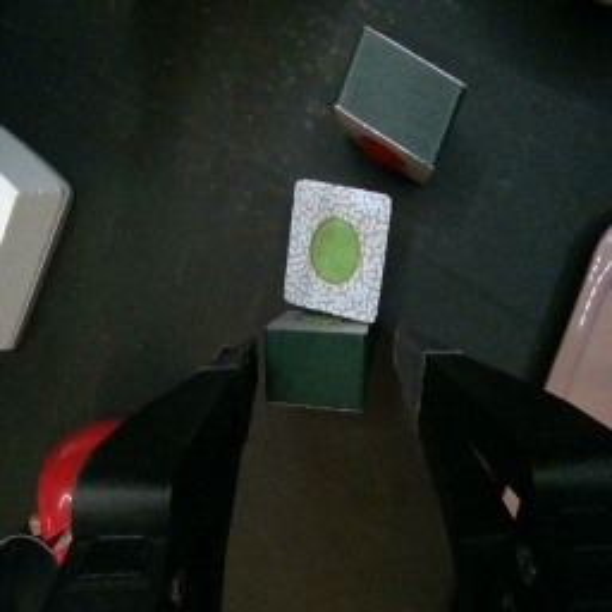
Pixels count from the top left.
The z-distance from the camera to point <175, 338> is 18.1 centimeters.
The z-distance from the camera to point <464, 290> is 15.0 centimeters.
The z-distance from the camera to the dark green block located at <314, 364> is 12.9 centimeters.
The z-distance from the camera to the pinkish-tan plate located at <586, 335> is 13.7 centimeters.
